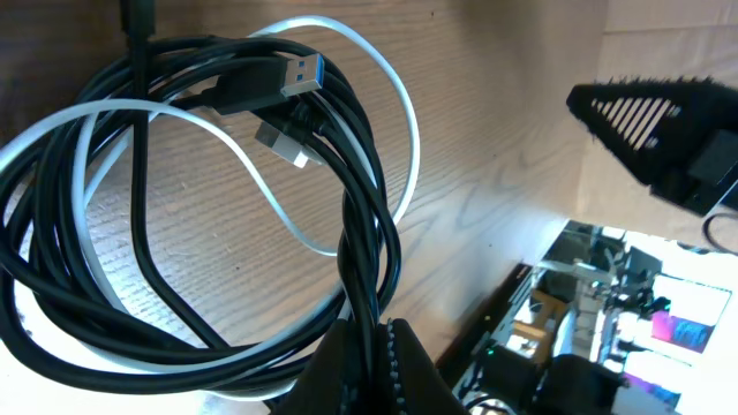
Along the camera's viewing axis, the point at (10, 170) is 11 centimeters out.
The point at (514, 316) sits 56 centimeters from the camera.
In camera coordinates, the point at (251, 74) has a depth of 12 centimeters.
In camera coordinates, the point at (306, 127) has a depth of 12 centimeters.
